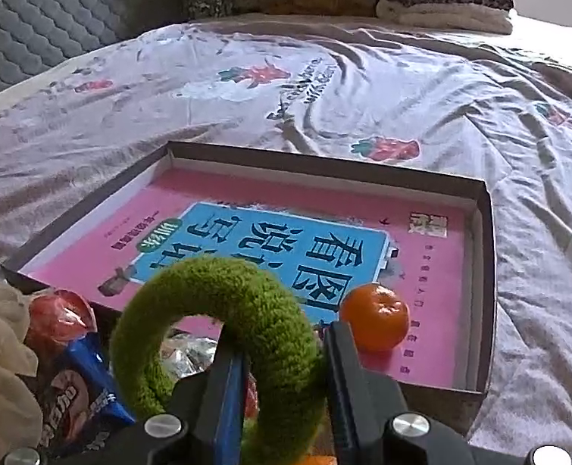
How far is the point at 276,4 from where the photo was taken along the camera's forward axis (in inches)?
49.90

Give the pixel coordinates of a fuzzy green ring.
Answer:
(210, 294)

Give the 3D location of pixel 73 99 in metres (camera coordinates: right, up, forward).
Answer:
(-0.327, 0.201, 0.639)

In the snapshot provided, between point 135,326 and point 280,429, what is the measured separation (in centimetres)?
5.7

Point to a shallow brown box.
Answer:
(483, 279)

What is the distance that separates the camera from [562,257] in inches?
12.37

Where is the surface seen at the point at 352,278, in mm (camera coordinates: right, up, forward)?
(44, -31, 307)

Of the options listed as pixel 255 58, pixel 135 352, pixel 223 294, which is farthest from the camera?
pixel 255 58

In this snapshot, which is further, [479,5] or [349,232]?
[479,5]

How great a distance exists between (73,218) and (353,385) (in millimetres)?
309

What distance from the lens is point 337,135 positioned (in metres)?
0.510

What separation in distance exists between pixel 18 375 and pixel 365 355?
17.3 cm

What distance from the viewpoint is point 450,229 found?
0.348m

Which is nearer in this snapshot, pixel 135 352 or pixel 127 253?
pixel 135 352

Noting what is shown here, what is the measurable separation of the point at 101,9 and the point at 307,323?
1.199 metres

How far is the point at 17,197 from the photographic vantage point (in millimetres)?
400

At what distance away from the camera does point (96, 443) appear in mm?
166

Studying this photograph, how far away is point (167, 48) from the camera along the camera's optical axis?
0.853m

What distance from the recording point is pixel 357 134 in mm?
512
